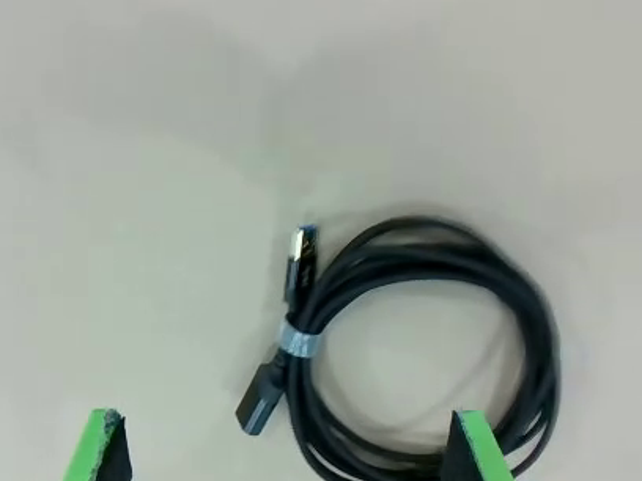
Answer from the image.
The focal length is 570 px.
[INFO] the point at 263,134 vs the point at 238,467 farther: The point at 238,467.
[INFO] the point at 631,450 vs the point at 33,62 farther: The point at 631,450.
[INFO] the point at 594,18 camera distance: 8.4 inches.
